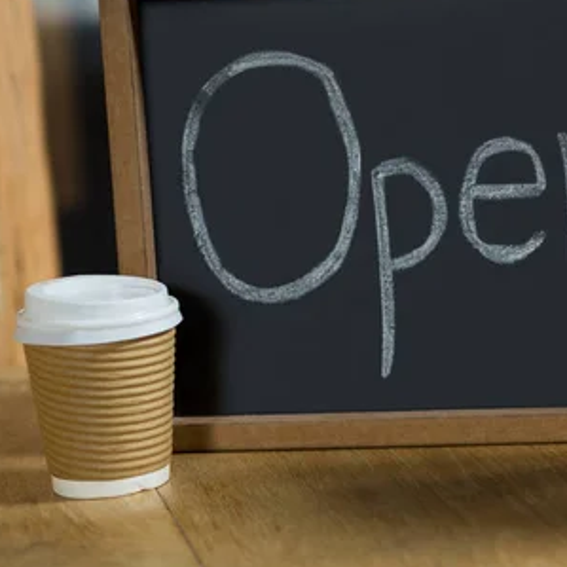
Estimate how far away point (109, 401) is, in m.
1.321
